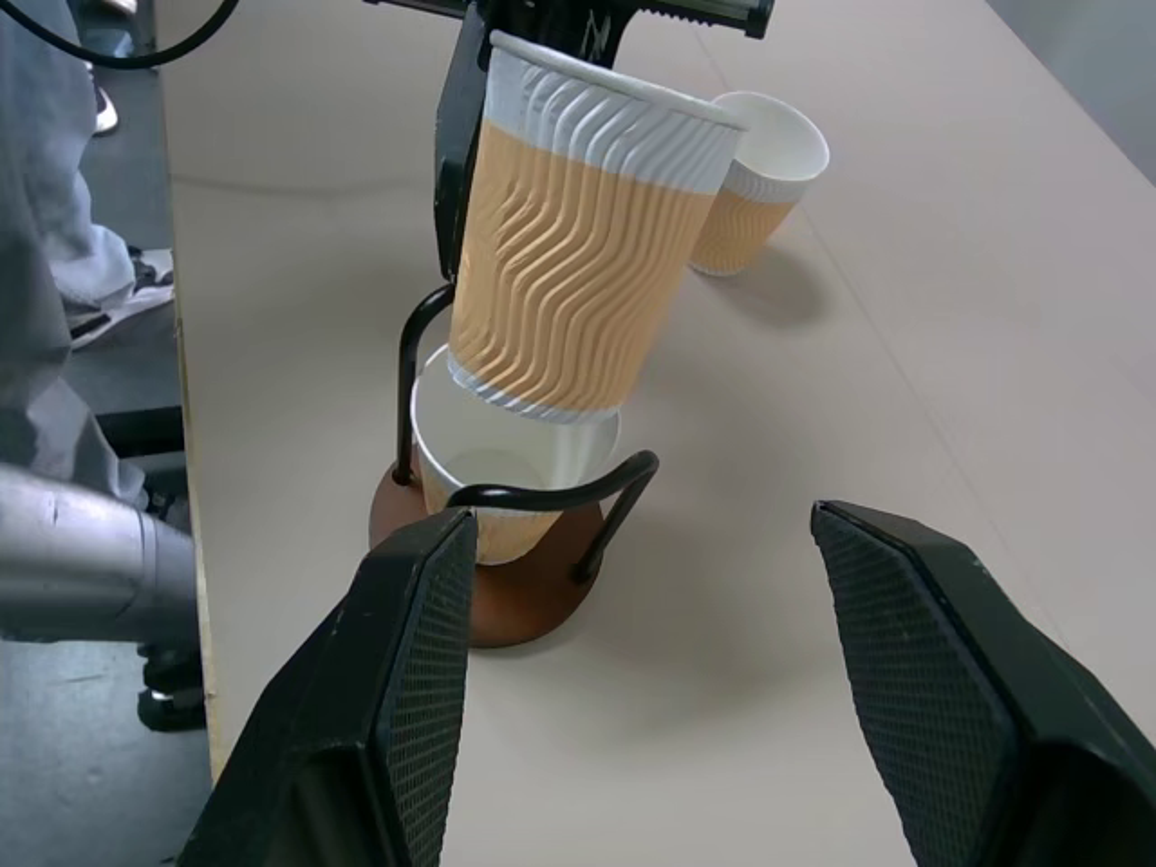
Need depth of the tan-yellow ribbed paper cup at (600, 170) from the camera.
Looks like 0.155 m.

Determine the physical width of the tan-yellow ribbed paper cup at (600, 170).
Looks like 0.056 m.

